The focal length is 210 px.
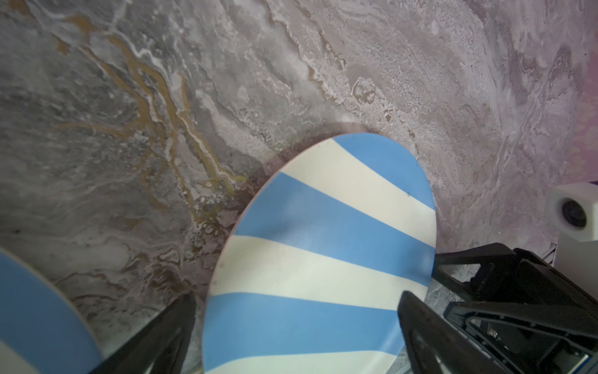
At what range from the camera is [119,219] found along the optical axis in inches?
3.43

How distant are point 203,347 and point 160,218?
61 millimetres

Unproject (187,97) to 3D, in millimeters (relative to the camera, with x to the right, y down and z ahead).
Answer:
(-48, -36, 93)

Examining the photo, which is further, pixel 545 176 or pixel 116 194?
pixel 545 176

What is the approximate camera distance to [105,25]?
7.7cm

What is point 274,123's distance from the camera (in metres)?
0.114

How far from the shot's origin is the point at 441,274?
20.9 centimetres

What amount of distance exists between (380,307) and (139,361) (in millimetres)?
175

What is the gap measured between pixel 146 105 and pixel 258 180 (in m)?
0.057

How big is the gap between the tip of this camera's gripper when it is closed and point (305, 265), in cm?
3.9

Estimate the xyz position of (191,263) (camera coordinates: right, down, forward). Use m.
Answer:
(-0.052, 0.037, 0.103)

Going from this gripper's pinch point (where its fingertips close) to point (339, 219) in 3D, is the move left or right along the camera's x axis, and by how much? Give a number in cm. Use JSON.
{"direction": "right", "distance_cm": 2.9}

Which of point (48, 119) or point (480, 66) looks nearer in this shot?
point (48, 119)

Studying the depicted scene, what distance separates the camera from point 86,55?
0.076 m

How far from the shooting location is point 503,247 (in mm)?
201

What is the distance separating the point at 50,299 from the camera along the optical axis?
2.86 inches

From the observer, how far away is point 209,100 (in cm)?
9.7

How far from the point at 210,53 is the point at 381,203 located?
0.142m

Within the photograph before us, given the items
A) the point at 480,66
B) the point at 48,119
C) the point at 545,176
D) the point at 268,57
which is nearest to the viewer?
the point at 48,119

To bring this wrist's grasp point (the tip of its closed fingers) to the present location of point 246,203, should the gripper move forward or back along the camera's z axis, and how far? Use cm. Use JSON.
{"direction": "forward", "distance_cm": 1.9}

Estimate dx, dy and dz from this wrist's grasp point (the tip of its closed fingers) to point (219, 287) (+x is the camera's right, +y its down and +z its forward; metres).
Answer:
(-0.036, -0.005, 0.006)

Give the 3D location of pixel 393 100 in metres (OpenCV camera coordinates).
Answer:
(0.073, -0.059, 0.159)

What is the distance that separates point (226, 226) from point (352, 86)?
0.112 meters

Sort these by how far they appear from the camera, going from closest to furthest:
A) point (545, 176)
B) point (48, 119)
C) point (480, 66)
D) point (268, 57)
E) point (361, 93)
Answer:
point (48, 119) < point (268, 57) < point (361, 93) < point (480, 66) < point (545, 176)

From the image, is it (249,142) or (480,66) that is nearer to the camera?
(249,142)

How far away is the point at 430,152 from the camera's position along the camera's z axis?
0.193m
